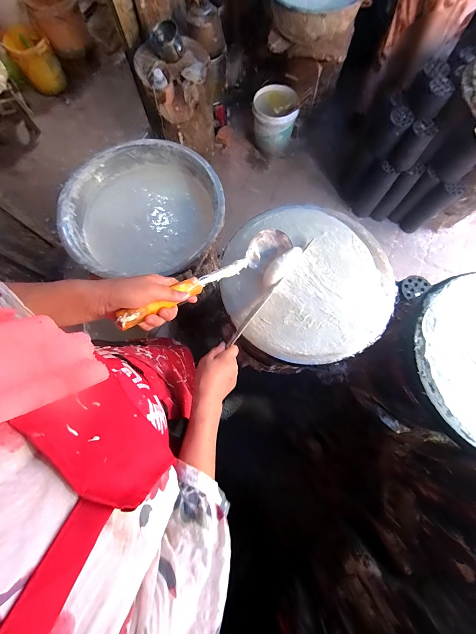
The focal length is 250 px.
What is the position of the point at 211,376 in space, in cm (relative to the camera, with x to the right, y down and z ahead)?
(-4.5, 10.2, 43.4)

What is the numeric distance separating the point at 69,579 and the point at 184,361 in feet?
1.927

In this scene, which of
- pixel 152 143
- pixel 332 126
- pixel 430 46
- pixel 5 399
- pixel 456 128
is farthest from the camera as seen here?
pixel 332 126

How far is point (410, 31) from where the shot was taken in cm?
124.7

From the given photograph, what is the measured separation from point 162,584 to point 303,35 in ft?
6.401

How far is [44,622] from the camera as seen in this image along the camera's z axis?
0.131 metres

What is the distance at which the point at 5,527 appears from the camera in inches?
5.49

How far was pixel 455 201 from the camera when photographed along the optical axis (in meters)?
1.254

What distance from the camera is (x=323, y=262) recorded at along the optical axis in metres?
0.556

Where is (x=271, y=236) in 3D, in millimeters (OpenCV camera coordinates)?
(70, -170, 534)

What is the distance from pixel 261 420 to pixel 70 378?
113.5cm

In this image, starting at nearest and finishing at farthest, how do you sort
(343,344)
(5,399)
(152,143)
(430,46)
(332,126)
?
1. (5,399)
2. (343,344)
3. (152,143)
4. (430,46)
5. (332,126)

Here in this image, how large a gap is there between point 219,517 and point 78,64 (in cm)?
275.0

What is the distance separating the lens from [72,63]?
1.795 meters

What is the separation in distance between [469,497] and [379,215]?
4.810ft

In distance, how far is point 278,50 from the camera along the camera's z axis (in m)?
1.342

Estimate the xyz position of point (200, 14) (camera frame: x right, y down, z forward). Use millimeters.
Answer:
(-191, -1538, 1291)

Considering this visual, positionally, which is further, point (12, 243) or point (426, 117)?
point (12, 243)

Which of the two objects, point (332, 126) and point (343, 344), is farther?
point (332, 126)

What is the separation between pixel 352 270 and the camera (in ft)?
1.805

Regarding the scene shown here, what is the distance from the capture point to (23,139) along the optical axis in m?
1.762

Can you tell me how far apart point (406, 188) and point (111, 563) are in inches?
67.88

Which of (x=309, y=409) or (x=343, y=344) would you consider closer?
(x=343, y=344)
